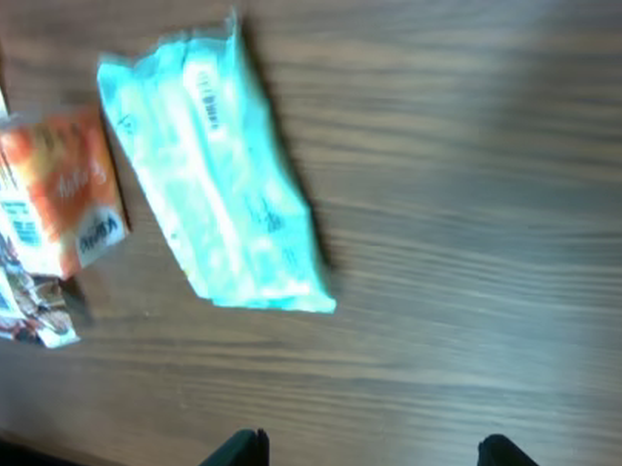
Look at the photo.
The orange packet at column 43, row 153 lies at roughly 21.8 cm from the camera.
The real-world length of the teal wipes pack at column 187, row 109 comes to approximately 12.6 cm.
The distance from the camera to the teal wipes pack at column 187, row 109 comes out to 20.7 cm.
